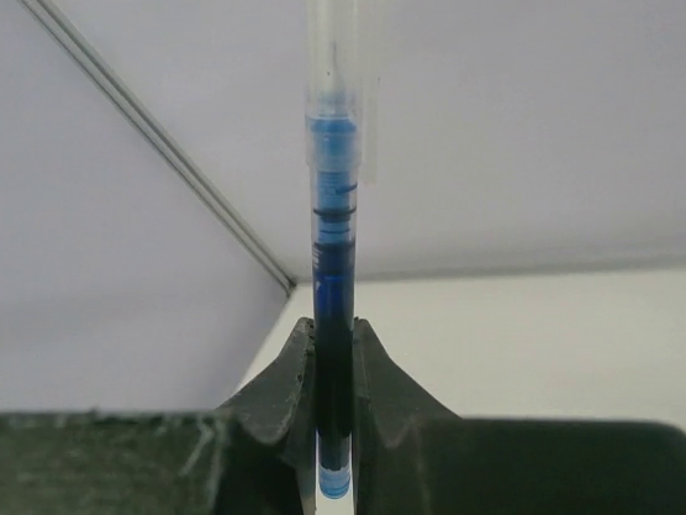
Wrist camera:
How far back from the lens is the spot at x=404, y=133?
64.1 centimetres
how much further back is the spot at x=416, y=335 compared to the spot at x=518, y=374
14.4 centimetres
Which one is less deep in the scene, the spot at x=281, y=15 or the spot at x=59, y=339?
The spot at x=281, y=15
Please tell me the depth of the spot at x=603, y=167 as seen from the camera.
55.0 centimetres
